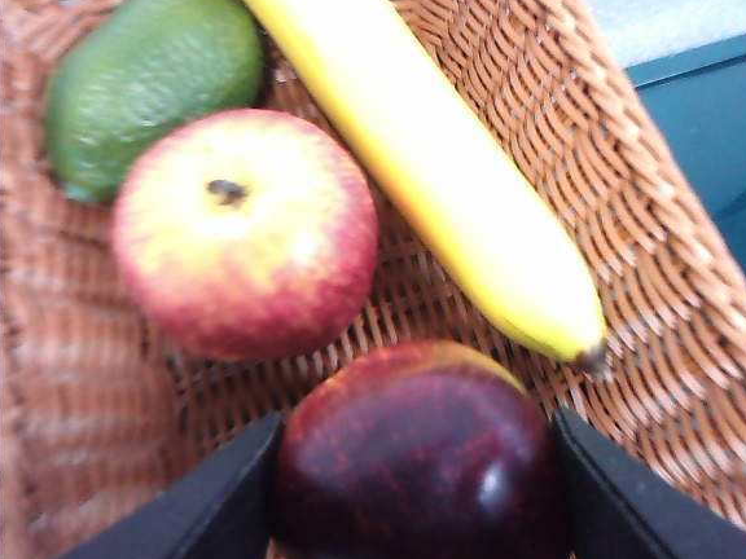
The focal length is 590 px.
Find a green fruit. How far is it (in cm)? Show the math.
Location: (153, 79)
Edges: (44, 146), (247, 11)
Size in the image = sqrt((247 - 44)^2 + (146 - 11)^2) = 244 px
True size: about 7.6 cm
Distance = focal length * true size / size in the image = 590 * 7.6 / 244 = 18.4 cm
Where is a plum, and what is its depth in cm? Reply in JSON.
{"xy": [422, 471], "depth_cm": 9.6}
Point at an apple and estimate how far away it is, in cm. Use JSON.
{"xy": [244, 233], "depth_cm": 14.2}
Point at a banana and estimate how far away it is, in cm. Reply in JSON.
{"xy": [430, 168], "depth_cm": 17.9}
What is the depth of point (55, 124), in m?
0.18
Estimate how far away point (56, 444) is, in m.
0.15
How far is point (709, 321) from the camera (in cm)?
15.8
